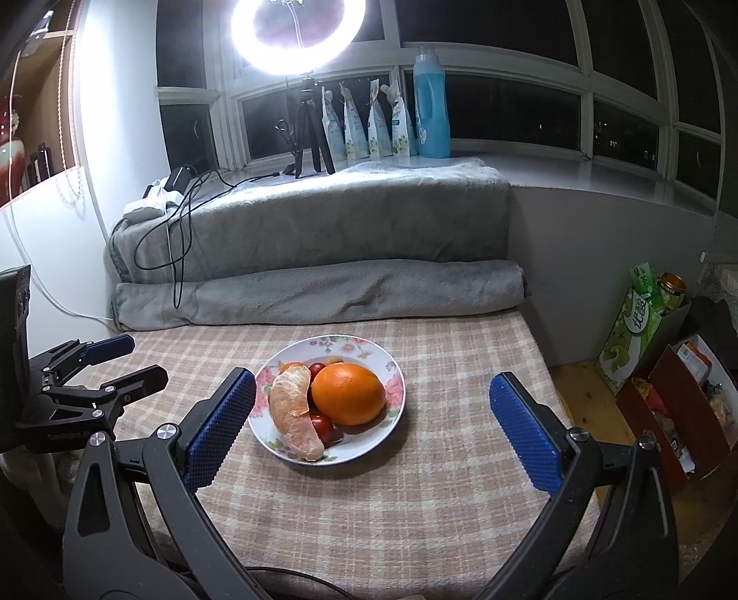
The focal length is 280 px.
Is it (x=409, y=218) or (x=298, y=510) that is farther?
(x=409, y=218)

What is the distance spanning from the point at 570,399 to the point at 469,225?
48.0cm

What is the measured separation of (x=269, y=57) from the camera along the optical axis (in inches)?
14.85

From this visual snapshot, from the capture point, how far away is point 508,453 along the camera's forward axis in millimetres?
226

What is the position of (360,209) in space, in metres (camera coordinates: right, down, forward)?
(-0.014, -0.118, 0.401)

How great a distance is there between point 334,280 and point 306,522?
0.333 meters

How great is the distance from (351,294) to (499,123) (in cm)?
103.8

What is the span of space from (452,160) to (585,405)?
2.129 feet

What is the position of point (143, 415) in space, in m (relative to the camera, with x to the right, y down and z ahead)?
(-0.334, 0.183, 0.289)

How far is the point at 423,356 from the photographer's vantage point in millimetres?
364

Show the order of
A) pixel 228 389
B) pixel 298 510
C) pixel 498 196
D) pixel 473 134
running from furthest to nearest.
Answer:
pixel 473 134 > pixel 498 196 > pixel 298 510 > pixel 228 389

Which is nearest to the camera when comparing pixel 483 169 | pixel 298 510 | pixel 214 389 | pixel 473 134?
pixel 298 510

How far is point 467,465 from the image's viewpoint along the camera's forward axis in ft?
0.744

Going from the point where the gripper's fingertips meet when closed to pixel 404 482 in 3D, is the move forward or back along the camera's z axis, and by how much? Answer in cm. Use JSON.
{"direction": "forward", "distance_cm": 9.4}

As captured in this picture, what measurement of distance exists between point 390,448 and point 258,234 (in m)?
0.365

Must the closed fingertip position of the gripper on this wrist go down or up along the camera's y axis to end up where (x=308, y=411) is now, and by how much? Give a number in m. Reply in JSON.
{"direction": "down", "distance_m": 0.080}

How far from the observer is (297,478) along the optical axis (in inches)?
9.15

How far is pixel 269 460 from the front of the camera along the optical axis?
0.819 feet

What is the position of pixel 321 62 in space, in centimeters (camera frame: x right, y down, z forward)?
(-9.0, -42.3, 39.4)

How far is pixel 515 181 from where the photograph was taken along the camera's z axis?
0.379 meters

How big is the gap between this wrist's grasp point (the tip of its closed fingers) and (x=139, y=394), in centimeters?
15.5

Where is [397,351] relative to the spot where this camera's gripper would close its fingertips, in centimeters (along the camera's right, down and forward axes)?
(3.5, 4.4, 24.9)

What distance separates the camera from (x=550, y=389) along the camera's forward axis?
10.83 inches

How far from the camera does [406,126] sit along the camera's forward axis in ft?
2.107

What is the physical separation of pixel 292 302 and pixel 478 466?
1.148 feet

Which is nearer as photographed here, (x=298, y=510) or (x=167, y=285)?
(x=298, y=510)

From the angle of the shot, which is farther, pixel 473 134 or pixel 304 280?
pixel 473 134
